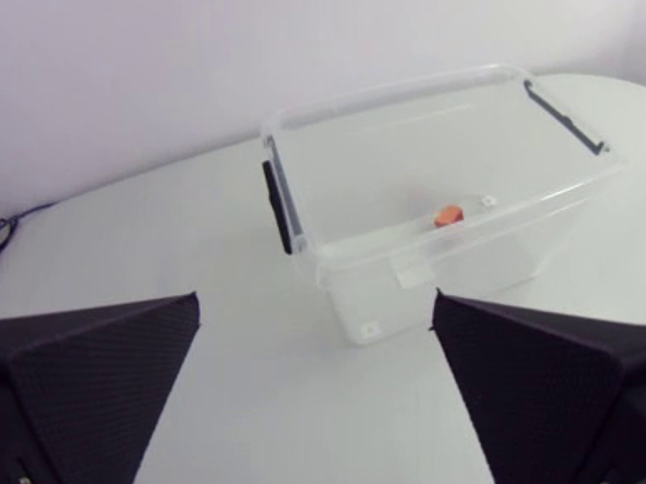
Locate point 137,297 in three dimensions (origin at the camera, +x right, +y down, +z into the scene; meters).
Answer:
(-0.227, 0.073, 0.425)

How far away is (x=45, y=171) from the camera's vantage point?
1.718ft

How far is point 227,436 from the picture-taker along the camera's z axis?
0.316m

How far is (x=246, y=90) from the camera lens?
54.0cm

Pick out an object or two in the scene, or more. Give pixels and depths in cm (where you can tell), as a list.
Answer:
- red brick [446,212]: 42.0 cm
- container [466,259]

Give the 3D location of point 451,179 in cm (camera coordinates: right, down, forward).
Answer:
(15.7, -7.4, 43.9)

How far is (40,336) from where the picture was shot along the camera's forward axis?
4.8cm

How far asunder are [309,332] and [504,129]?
1.000ft

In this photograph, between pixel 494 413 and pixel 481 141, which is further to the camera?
pixel 481 141

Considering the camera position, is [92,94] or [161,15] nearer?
[161,15]

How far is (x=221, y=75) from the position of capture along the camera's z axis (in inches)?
20.03

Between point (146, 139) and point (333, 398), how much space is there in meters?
0.480

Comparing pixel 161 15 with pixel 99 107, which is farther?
pixel 99 107

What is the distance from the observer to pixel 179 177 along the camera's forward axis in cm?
56.1

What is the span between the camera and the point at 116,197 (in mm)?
552

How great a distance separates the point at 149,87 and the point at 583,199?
1.819ft

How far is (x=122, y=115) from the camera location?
1.655 ft

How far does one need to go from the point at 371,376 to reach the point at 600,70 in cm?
91.6
